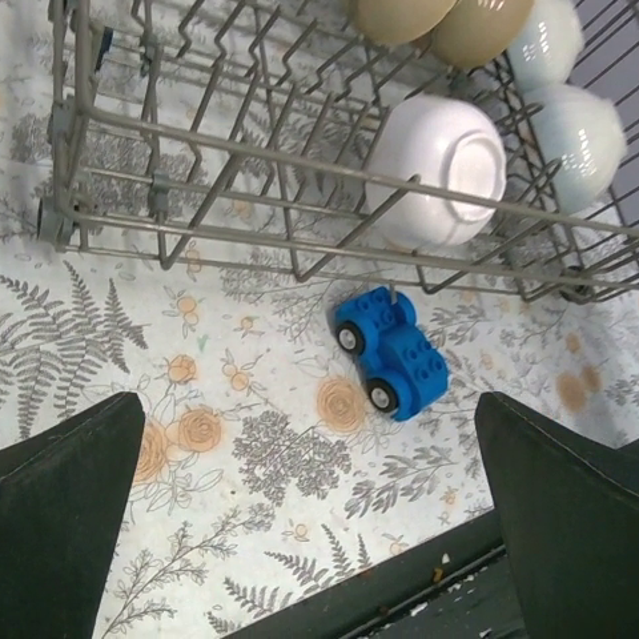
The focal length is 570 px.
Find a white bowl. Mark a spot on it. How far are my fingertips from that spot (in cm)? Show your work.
Where the fingertips would meet: pixel (312, 398), depth ≈ 14.9 cm
White bowl: pixel (578, 129), depth ≈ 46.9 cm
Forward = object depth − fingertip depth = 46.9 − 14.9 = 32.0 cm
Right of the fingertips ≈ 21.5 cm
Down from the fingertips ≈ -18.0 cm
Distance = √(forward² + right² + down²) = √(32.0² + 21.5² + (-18.0)²) = 42.5 cm
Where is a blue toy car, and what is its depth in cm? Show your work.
Location: (382, 338)
Opposite edges: (361, 296), (422, 408)
Size in pixels = √((422 − 361)² + (408 − 296)²) = 128 px
Real size ≈ 9.2 cm
Distance from the camera = focal length × real size / size in pixels = 570 × 9.2 / 128 = 41.0 cm
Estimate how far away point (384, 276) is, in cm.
47.2
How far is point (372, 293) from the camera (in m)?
0.43
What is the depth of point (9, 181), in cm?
34.3
